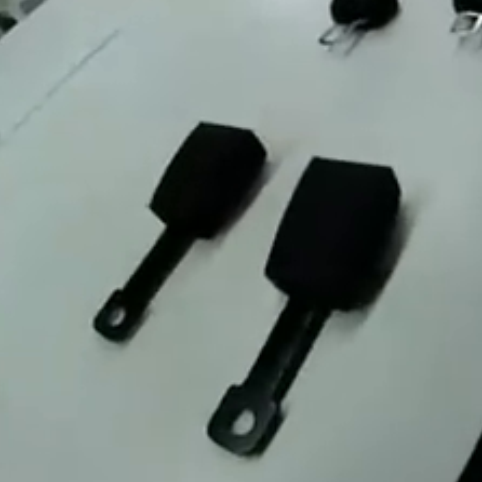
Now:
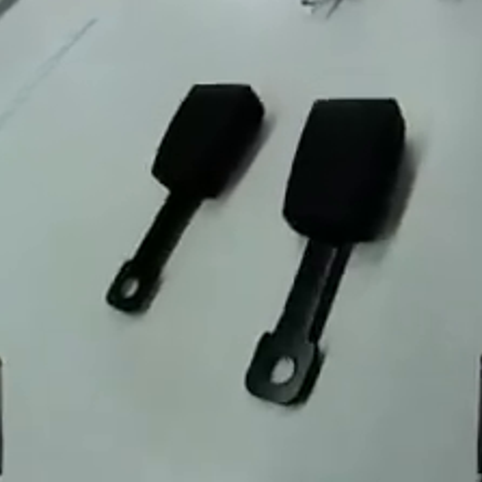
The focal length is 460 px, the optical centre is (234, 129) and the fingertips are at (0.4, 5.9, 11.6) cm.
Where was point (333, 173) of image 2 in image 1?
[319, 237]
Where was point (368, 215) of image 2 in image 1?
[351, 278]
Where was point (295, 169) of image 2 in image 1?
[281, 231]
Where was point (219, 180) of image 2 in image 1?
[214, 222]
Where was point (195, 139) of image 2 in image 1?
[194, 180]
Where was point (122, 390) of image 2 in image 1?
[98, 413]
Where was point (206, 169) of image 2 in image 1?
[201, 211]
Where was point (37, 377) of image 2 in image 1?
[23, 387]
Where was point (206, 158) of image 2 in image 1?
[202, 201]
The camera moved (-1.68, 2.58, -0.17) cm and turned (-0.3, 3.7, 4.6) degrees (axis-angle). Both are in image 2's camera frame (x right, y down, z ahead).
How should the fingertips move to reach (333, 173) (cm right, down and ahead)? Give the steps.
In image 1: (319, 237)
Lens distortion: small
With the camera's turn undone = (319, 237) rotated by (0.3, -3.7, -4.6) degrees = (297, 227)
Shift in y = 227 − 173 = 54 px
Pixels from centre = 227 − 129 = 98 px
Depth = (focal length × move down − pixels from centre × move ahead) / shift = (460 × 2.58 − 98 × (-0.17)) / 54 = (1186.8 − (-16.66)) / 54 = 1203.46 / 54 = 22.3 cm
Right of the camera = (x − centre x) × depth / focal length = (333 − 234) × 22.3 / 460 = 4.8 cm
Down from the camera = (y − centre y) × depth / focal length = (173 − 129) × 22.3 / 460 = 2.1 cm
Offset = (right, down, depth) − fingertips = (4.8, 2.1, 22.3) − (0.4, 5.9, 11.6) = (4.4, -3.8, 10.7) cm
Between the fingers? no
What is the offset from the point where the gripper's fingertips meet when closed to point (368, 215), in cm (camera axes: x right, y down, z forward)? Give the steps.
In image 1: (351, 278)
Lens distortion: too large to triangulate
Estimated depth ≈ 20.6 cm
Right of the camera ≈ 6.3 cm
Down from the camera ≈ 4.0 cm
Offset = (right, down, depth) − fingertips = (6.3, 4.0, 20.6) − (0.4, 5.9, 11.6) = (5.9, -1.9, 9.0) cm
Between the fingers? no
